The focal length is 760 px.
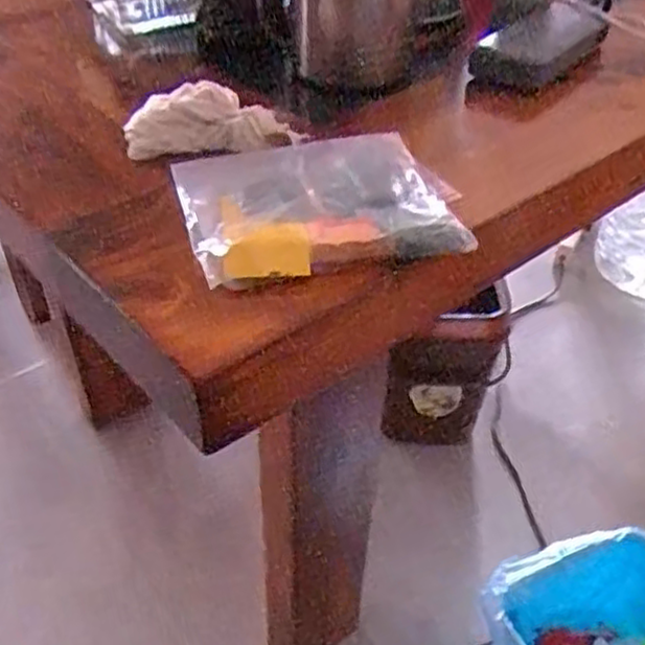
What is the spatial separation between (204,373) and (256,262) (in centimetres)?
7.7

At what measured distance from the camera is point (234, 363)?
1.429 ft

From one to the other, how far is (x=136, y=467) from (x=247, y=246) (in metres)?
0.925

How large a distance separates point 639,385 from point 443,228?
4.285ft

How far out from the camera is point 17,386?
1.401 meters

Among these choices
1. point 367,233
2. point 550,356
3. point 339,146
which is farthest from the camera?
point 550,356

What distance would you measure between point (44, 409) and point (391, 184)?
40.28 inches

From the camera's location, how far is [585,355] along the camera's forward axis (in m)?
1.635

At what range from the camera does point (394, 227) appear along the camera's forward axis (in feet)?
1.570

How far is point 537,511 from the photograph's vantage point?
51.89 inches

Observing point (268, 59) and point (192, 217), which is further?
point (268, 59)

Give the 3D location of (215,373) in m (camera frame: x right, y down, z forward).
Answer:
(-0.062, 0.030, 0.436)

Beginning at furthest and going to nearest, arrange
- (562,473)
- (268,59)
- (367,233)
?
(562,473)
(268,59)
(367,233)

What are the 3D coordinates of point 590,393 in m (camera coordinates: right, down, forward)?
(0.556, 0.149, 1.609)

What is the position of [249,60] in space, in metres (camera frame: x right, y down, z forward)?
(-0.084, -0.300, 0.866)

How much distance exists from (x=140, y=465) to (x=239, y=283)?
921 millimetres

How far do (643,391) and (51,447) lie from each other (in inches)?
47.18

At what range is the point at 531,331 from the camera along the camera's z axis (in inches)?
63.58

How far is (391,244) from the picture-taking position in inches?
18.62

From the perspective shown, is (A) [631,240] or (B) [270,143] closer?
(B) [270,143]

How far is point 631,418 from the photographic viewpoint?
5.263ft

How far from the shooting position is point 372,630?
105.6 centimetres

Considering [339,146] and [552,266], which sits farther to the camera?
[552,266]
